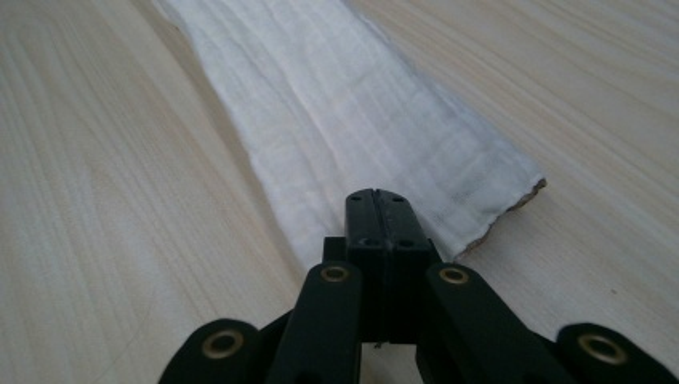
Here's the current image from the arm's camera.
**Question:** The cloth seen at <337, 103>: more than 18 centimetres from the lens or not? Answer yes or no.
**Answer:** No

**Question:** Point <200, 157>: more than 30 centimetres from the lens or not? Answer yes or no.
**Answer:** No

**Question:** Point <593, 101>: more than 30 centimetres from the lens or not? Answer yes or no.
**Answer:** No

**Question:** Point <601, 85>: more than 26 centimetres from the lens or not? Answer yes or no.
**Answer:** No

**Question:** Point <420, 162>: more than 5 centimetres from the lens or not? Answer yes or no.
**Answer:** Yes

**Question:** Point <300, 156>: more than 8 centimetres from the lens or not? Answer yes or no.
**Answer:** Yes

